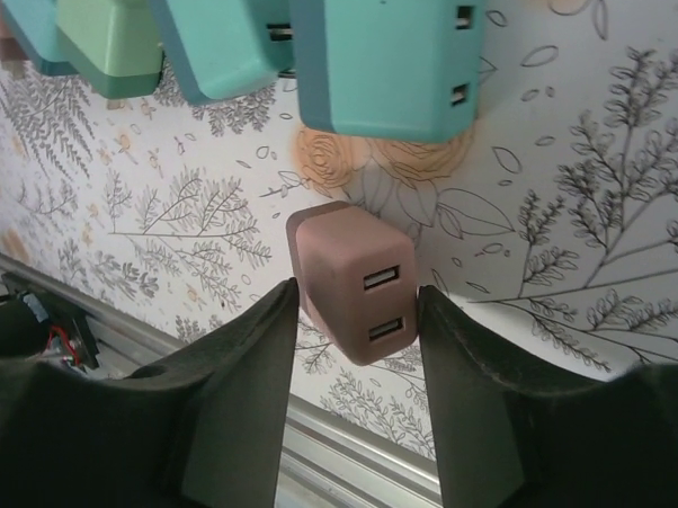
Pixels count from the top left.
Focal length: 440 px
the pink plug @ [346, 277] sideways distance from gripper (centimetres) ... left 0.3
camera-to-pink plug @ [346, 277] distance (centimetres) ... 12.1
